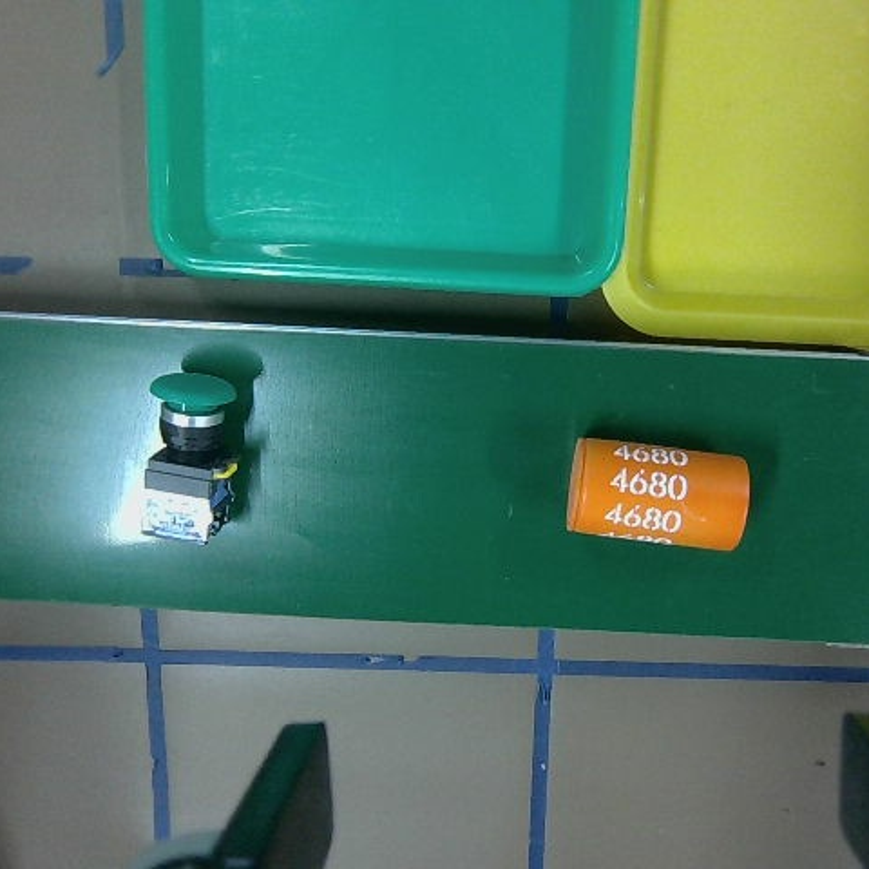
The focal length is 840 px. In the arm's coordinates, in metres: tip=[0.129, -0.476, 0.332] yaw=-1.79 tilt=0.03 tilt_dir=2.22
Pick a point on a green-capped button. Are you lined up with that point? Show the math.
Green-capped button: at (190, 393)
Going straight down, the gripper lands at: (552, 477)
Offset right in the picture ≈ -0.175 m
Offset up in the picture ≈ 0.048 m
Picture right, in the arm's axes = (cos(yaw), sin(yaw)) = (cos(-1.79), sin(-1.79)) = (-0.217, -0.976)
Picture up, in the arm's axes = (-sin(yaw), cos(yaw)) = (0.976, -0.217)
Move = offset right × picture right + offset up × picture up = -0.175 × (-0.217, -0.976) + 0.048 × (0.976, -0.217) = (0.085, 0.160) m
Goal = tip + move = (0.129, -0.476) + (0.085, 0.160) = (0.214, -0.316) m
Length of the move = √(0.085² + 0.160²) = 0.181 m
Lined up (within 0.02 m)? 0.181 ≥ 0.02, so no
